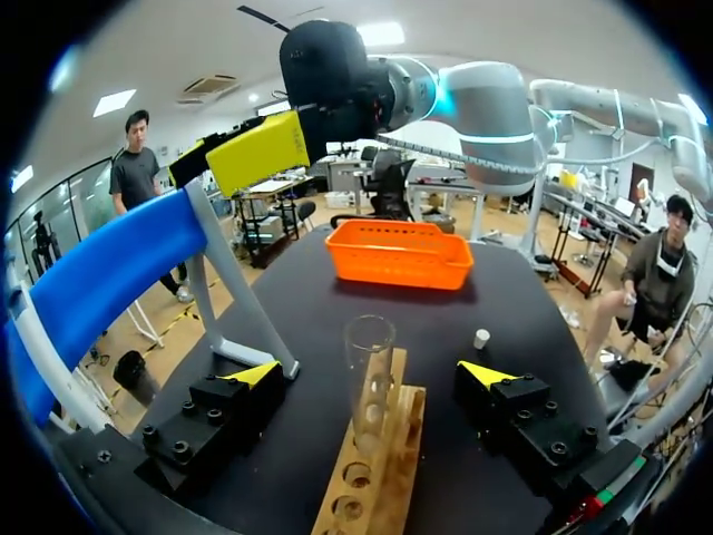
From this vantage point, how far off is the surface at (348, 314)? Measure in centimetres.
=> I'd estimate 41.2 centimetres.
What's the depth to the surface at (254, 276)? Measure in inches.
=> Its depth is about 79.2 inches.
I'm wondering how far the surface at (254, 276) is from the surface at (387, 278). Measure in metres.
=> Estimated: 1.880 metres.
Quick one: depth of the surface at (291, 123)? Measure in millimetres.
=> Roughly 76 millimetres.
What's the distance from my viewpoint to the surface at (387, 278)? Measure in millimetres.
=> It's 477 millimetres away.
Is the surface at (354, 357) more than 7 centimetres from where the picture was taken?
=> yes
